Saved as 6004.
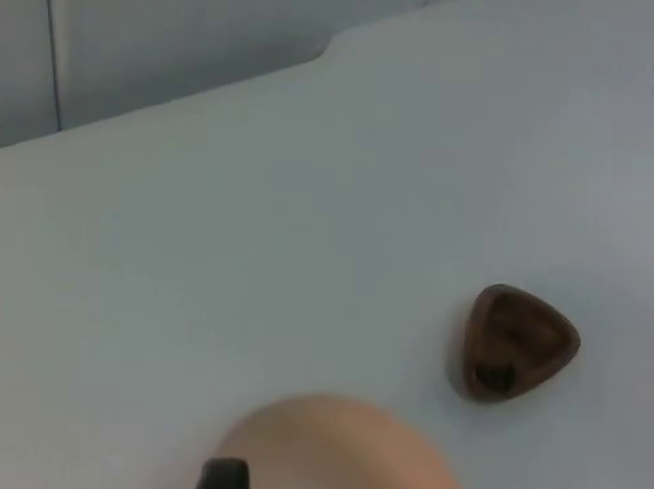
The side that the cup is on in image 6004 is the right.
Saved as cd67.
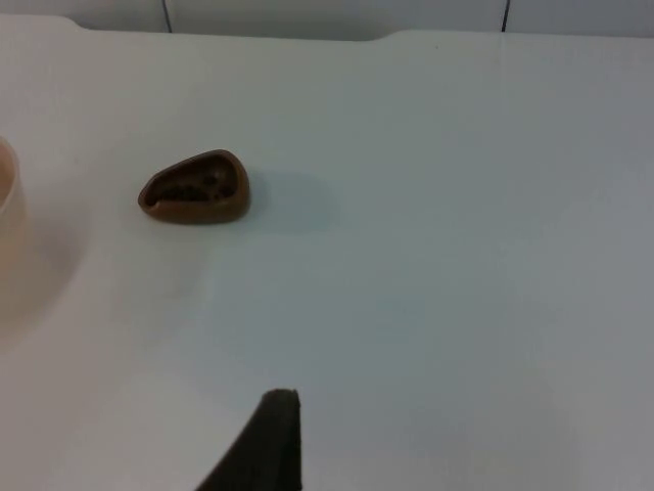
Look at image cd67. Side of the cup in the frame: left.
